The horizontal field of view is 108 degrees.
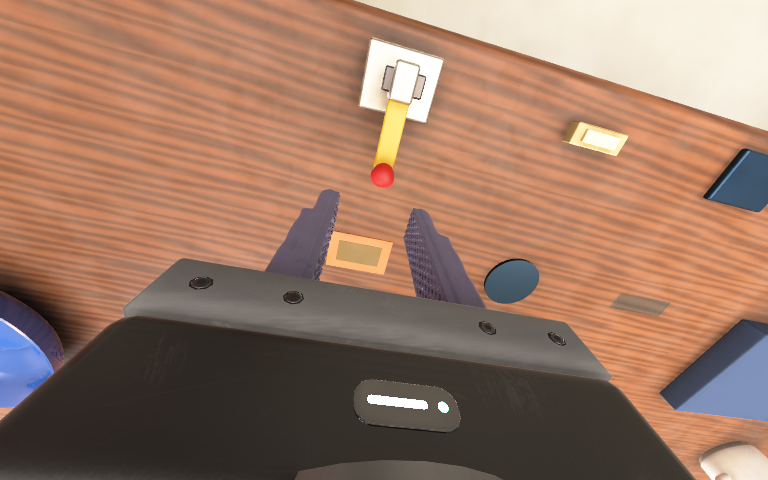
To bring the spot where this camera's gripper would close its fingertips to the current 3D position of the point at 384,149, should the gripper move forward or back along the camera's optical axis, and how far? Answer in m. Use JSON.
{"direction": "forward", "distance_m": 0.065}

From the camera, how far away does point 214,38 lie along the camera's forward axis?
25.4cm

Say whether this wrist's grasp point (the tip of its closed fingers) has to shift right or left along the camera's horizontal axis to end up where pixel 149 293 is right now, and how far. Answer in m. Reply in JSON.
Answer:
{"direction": "left", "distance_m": 0.041}

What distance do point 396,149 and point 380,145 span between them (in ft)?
0.05

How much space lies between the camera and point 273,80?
0.891ft

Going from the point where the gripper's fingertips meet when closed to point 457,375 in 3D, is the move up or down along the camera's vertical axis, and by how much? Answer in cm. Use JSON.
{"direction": "down", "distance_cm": 4.3}

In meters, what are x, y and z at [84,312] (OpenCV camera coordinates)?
(-0.426, 0.103, 0.398)

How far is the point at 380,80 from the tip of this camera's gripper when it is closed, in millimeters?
144

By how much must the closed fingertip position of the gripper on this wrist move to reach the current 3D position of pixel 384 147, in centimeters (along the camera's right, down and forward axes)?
(0.8, -6.7, 6.5)

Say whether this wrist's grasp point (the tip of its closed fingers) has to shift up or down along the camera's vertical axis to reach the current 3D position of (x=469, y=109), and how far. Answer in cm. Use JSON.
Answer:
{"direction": "up", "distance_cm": 12.0}

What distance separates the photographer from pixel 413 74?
0.719ft

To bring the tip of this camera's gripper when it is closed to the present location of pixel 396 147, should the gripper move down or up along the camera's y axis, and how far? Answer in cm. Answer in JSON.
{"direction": "up", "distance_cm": 6.7}

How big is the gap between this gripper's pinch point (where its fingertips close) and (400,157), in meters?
0.15

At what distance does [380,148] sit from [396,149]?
14 millimetres

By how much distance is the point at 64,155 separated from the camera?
0.30m

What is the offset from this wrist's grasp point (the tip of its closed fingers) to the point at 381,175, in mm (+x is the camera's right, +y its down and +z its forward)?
(5, -40, 58)

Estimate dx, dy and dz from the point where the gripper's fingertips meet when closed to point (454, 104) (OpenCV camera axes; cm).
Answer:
(8.0, -12.4, 10.3)

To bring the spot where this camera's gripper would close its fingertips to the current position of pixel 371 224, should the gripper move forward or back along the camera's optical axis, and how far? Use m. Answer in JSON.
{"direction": "forward", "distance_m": 0.164}

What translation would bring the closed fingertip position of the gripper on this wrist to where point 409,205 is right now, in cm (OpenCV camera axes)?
(3.8, -2.6, 15.4)

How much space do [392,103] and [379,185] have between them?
68 mm
